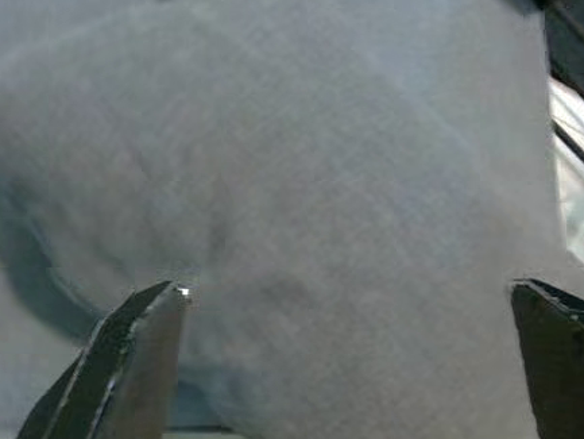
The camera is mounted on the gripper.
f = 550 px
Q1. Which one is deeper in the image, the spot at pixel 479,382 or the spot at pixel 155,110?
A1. The spot at pixel 479,382.

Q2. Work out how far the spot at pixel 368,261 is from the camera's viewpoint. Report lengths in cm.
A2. About 28.8 centimetres.

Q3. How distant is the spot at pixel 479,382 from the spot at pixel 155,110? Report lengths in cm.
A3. About 22.4 centimetres.

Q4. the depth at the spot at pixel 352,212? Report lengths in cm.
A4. About 28.9 centimetres.

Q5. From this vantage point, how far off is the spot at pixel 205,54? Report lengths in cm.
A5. About 28.1 centimetres.

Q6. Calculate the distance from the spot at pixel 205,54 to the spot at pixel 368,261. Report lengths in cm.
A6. About 13.4 centimetres.

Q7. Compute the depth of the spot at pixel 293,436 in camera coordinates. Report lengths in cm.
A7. About 26.8 centimetres.

